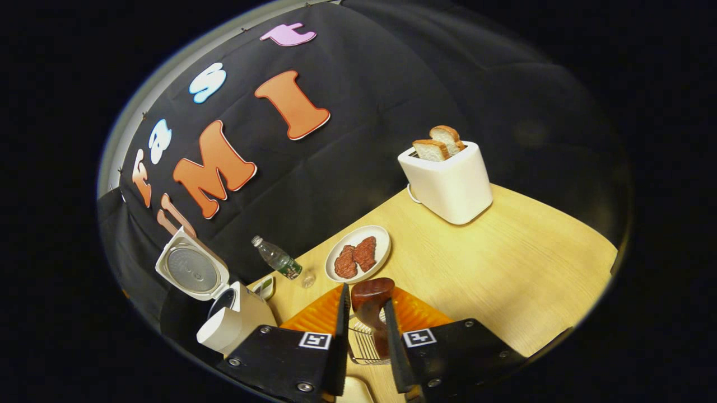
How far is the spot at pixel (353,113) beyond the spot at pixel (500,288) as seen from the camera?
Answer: 34.8 cm
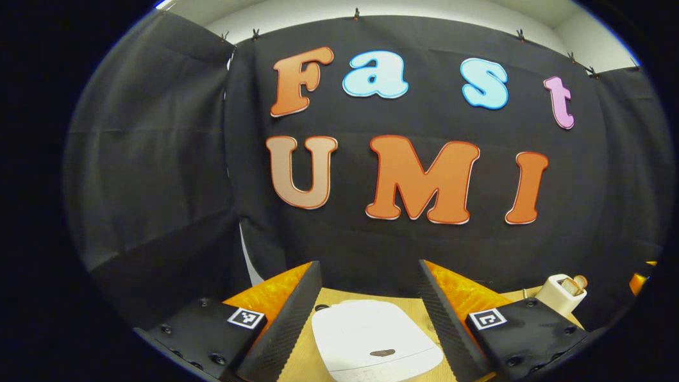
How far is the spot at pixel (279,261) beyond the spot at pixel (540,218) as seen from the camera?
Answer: 55.1 cm
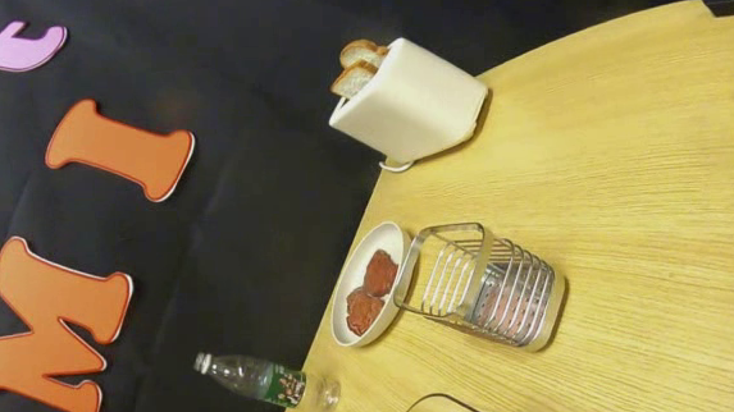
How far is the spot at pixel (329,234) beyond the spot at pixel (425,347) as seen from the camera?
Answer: 37.6 cm
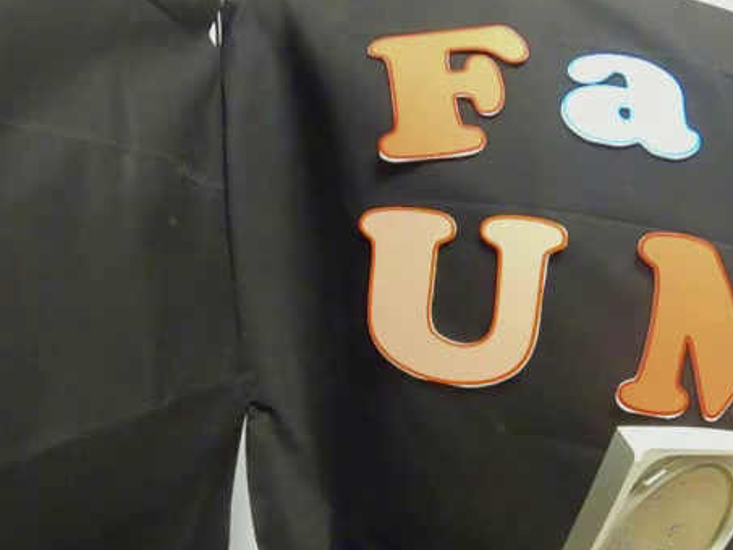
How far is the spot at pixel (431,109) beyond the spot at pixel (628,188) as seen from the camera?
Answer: 12.0 cm
